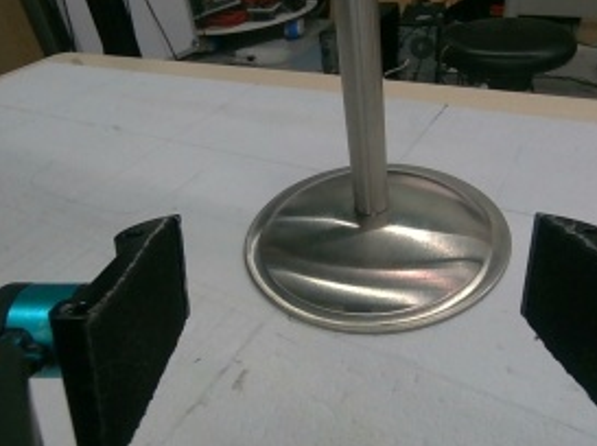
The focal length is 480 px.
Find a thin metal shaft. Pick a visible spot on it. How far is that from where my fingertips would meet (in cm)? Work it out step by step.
Where the fingertips would meet: pixel (342, 261), depth ≈ 11.2 cm
Thin metal shaft: pixel (366, 121), depth ≈ 23.0 cm
Forward = object depth - fingertip depth = 23.0 - 11.2 = 11.8 cm
Right of the fingertips ≈ 2.1 cm
Down from the fingertips ≈ -5.9 cm
Total distance = sqrt(forward^2 + right^2 + down^2) = sqrt(11.8^2 + 2.1^2 + (-5.9)^2) = 13.4 cm
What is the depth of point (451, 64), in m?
1.101
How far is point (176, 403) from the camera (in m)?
0.199
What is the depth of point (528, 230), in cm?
25.4
